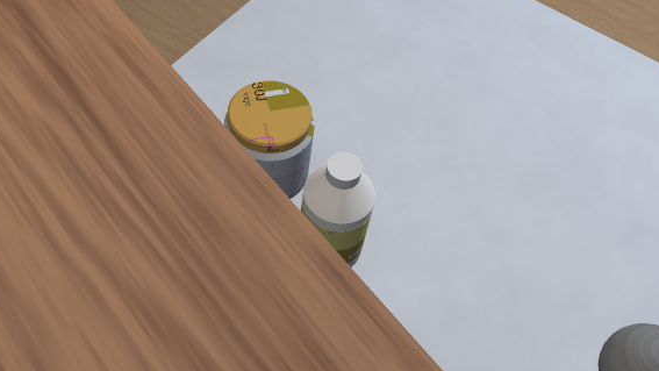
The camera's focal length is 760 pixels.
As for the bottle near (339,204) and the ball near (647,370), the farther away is the bottle.
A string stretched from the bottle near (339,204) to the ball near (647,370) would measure 0.333m.
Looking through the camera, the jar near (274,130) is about 0.699m away.
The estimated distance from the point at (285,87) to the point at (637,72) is 0.451m.
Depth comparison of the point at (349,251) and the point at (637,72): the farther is the point at (637,72).
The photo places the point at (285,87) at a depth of 0.730m.
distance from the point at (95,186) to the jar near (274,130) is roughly 0.460m
